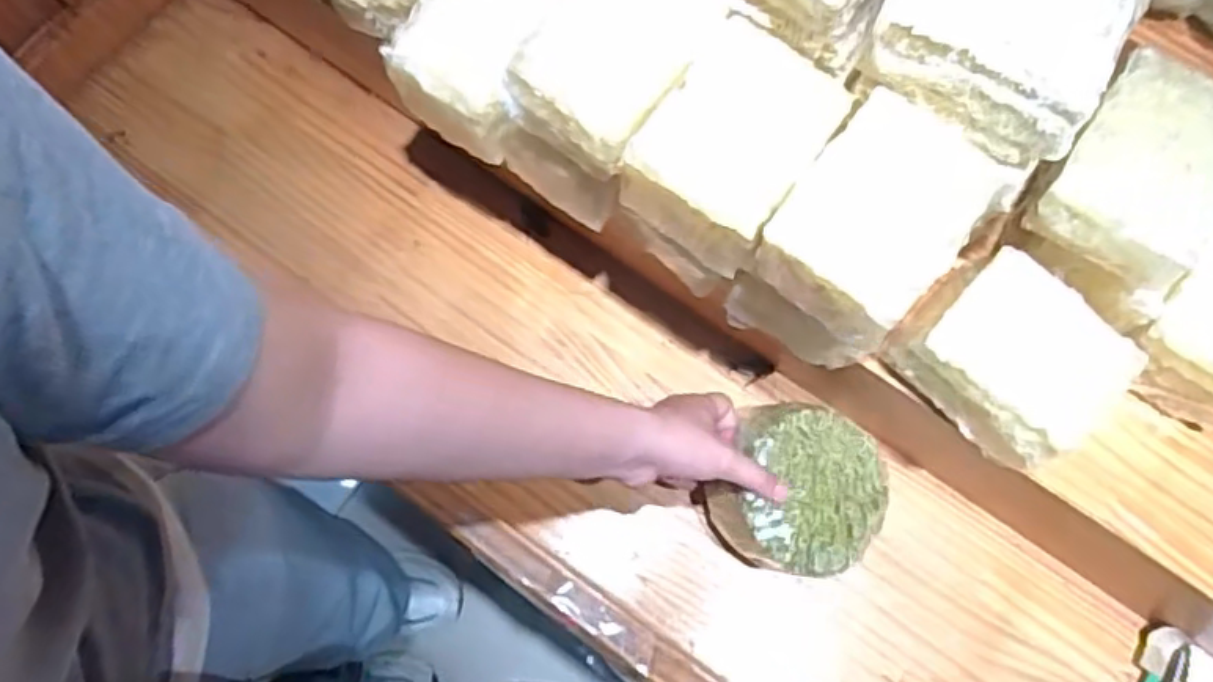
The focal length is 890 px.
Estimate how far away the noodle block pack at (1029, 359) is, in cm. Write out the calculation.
Endpoints: (952, 301), (1097, 430)
Real size ≈ 12.2 cm
Size in pixels = √((1097 - 952)² + (430 - 301)²) = 194 px
Distance = focal length · real size / size in pixels = 890 · 12.2 / 194 = 56.0 cm
